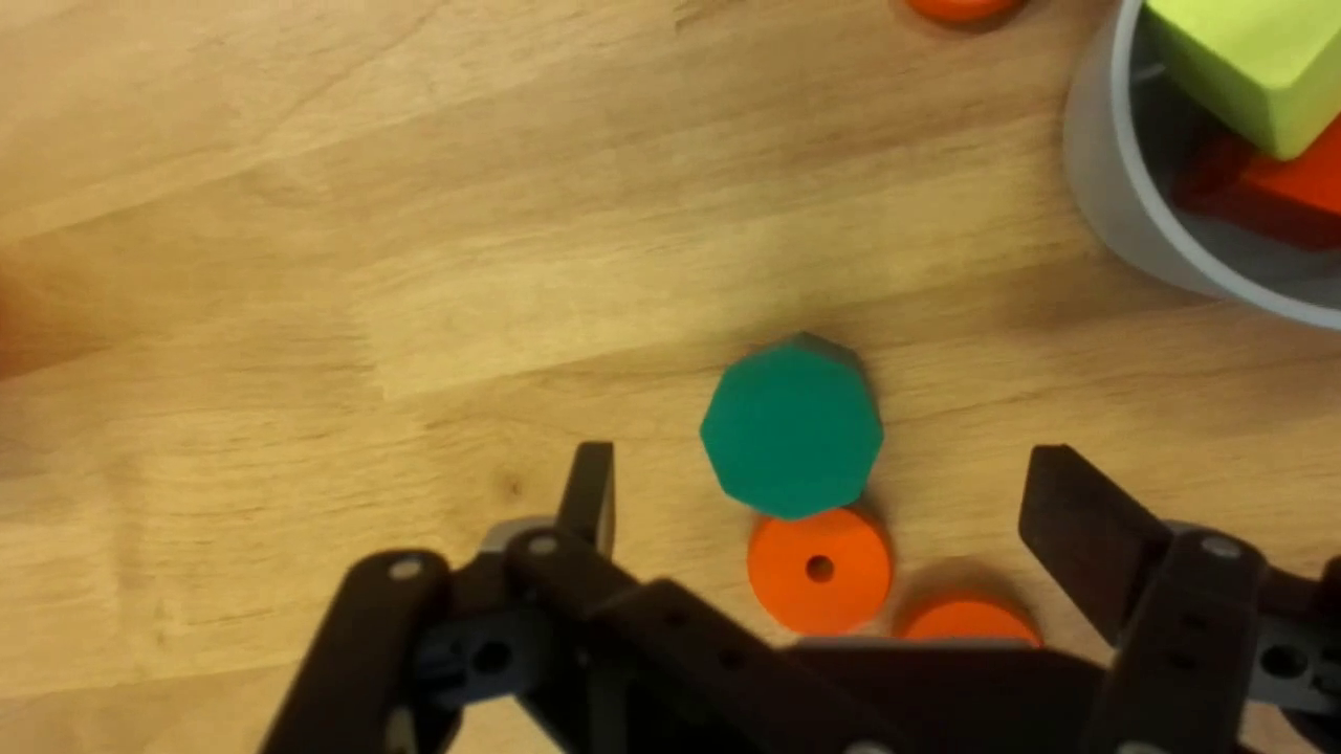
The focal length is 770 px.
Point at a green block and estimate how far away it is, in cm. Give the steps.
Position in the image: (793, 433)
Edges: (713, 464), (873, 398)
Apparent span = √((873 - 713)² + (464 - 398)²) = 173 px
Physical span ≈ 3.8 cm
Distance from the camera = focal length · physical span / apparent span = 770 · 3.8 / 173 = 16.9 cm
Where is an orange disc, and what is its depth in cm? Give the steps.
Position in the image: (821, 558)
Edges: (751, 583), (893, 563)
Apparent span = √((893 - 751)² + (583 - 563)²) = 143 px
Physical span ≈ 3.6 cm
Distance from the camera = focal length · physical span / apparent span = 770 · 3.6 / 143 = 19.4 cm
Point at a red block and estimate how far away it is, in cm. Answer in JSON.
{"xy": [1269, 195], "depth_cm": 14.5}
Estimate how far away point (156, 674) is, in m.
0.261
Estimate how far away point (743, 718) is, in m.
0.074
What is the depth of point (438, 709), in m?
0.107
